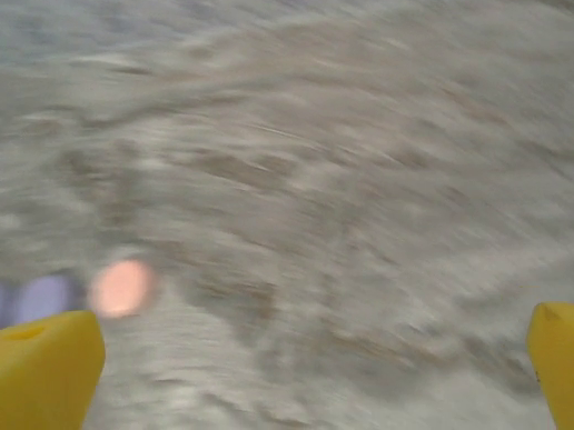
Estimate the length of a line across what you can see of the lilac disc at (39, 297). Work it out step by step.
True size ≈ 5.1 cm
Edge pixels: (14, 305), (76, 287)
Size in pixels = √((76 - 14)² + (305 - 287)²) = 65 px
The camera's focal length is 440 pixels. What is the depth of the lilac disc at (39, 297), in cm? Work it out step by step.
Depth = focal length · true size / size in pixels = 440 · 5.1 / 65 = 34.5 cm
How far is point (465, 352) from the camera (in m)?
0.30
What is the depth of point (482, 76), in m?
0.44
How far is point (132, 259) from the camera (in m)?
0.39
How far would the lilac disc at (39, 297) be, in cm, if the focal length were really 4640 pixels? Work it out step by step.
Depth = focal length · true size / size in pixels = 4640 · 5.1 / 65 = 364.1 cm
